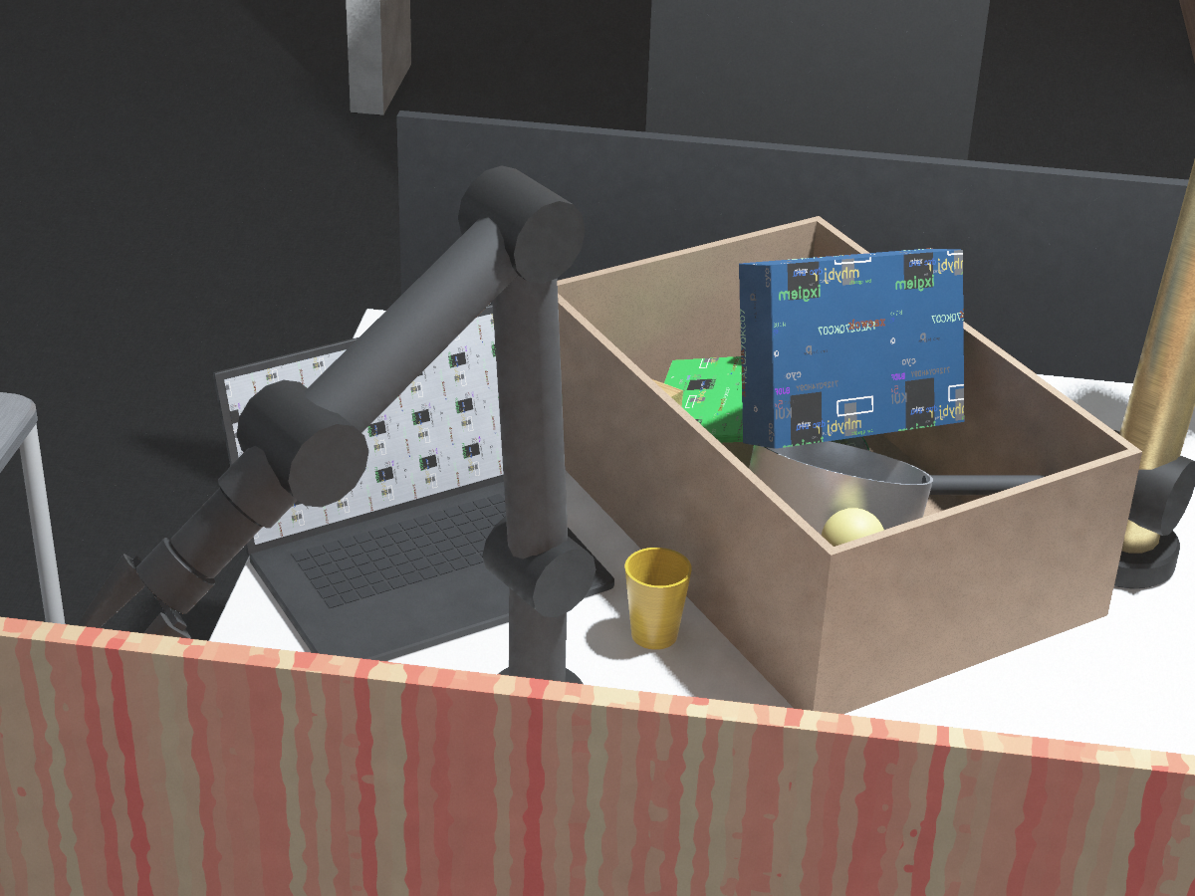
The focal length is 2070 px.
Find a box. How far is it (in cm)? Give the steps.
Location: (850, 345)
Endpoints: (845, 255), (860, 436)
Span in the image = sqrt((860 - 845)**2 + (436 - 255)**2) = 182 px
Actual span ~ 20.0 cm
Distance = focal length * actual span / span in the image = 2070 * 20.0 / 182 = 227.5 cm
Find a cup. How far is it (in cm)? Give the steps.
Location: (656, 595)
Endpoints: (658, 548), (658, 648)
Span in the image = 648 - 548 = 100 px
Actual span ~ 10.8 cm
Distance = focal length * actual span / span in the image = 2070 * 10.8 / 100 = 223.6 cm
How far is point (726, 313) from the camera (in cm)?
260.6
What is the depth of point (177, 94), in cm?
493.9
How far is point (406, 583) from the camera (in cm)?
229.9
